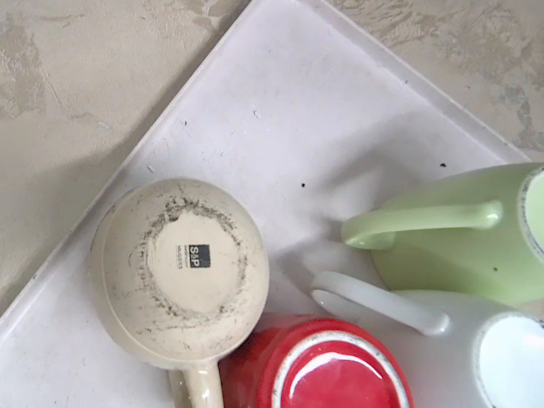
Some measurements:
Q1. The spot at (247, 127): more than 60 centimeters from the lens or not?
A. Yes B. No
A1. B

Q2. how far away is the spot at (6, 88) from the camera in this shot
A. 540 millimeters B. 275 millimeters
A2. B

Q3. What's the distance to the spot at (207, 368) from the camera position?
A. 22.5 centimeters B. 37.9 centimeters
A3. A

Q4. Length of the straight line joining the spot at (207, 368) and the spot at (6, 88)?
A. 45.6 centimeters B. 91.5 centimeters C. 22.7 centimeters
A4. C

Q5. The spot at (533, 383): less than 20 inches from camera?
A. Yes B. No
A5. A

